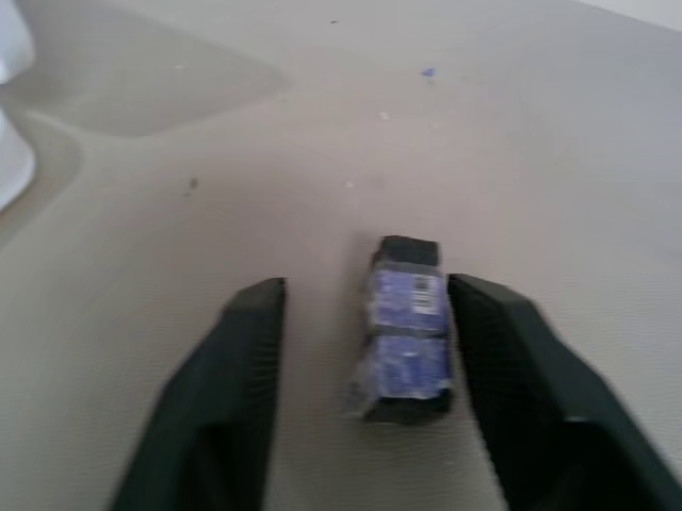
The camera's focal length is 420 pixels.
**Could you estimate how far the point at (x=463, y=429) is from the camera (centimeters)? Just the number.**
8.9

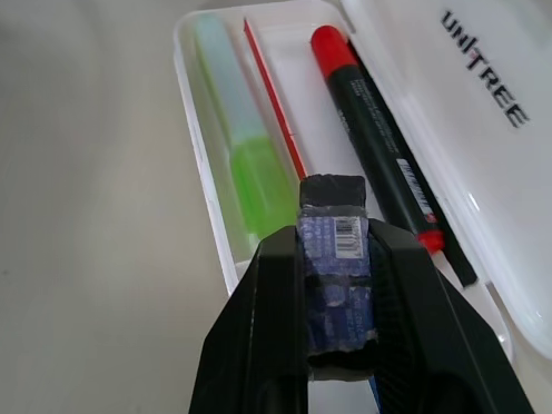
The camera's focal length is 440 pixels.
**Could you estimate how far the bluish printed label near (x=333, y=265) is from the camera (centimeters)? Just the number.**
8.2

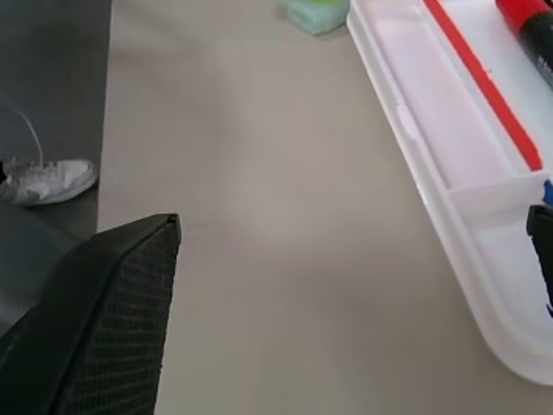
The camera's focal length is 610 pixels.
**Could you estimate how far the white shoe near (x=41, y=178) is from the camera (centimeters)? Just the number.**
116.8

